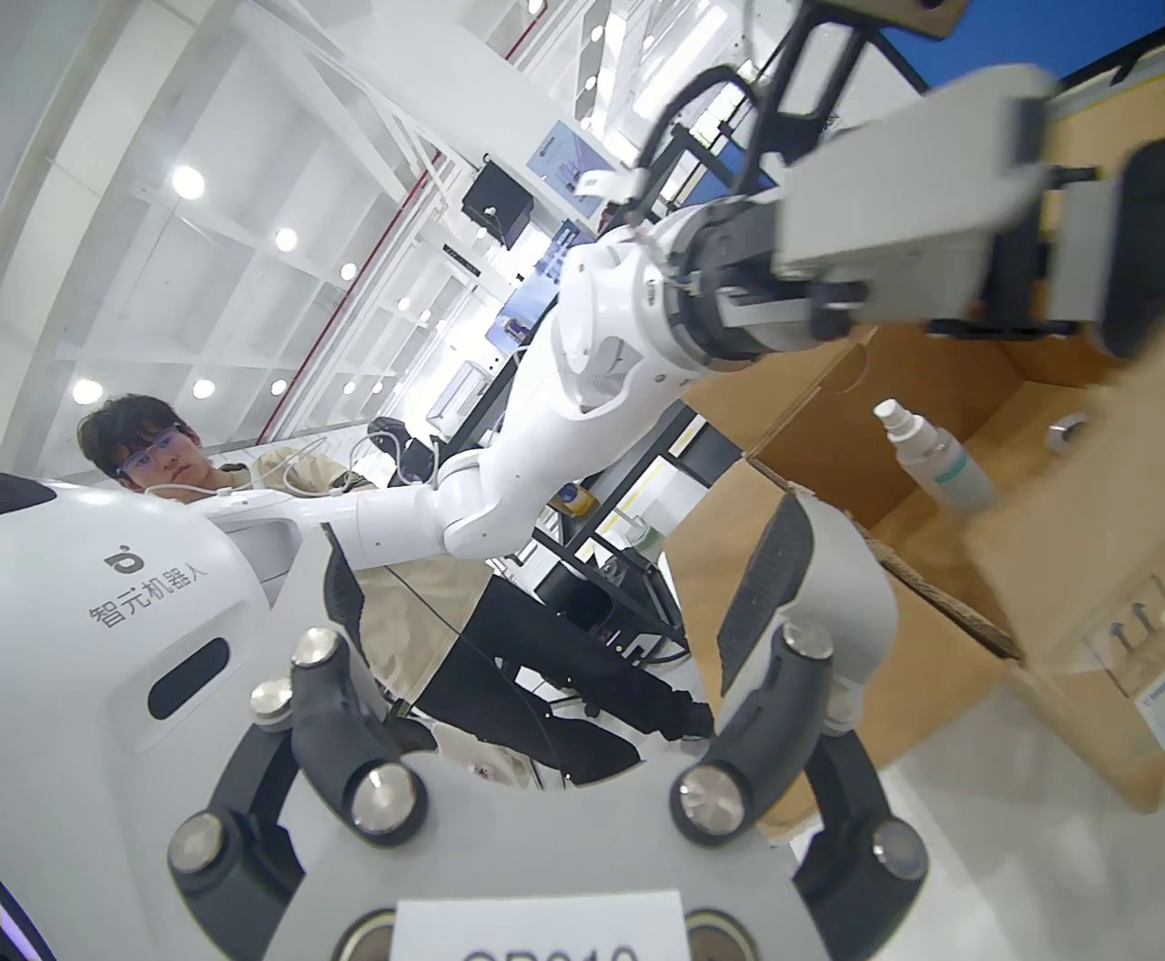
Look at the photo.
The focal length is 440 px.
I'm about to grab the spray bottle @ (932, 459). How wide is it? about 1.7 in
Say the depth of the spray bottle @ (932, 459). about 12.5 in
